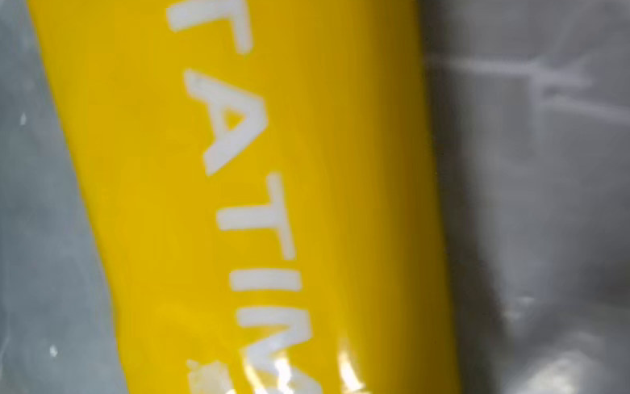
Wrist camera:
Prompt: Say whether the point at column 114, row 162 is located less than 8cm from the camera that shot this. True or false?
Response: false

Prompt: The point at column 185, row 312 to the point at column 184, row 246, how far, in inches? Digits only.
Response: 0.5

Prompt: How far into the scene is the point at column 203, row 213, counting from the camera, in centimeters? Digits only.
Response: 9.9

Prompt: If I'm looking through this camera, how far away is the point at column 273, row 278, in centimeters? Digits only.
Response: 9.2

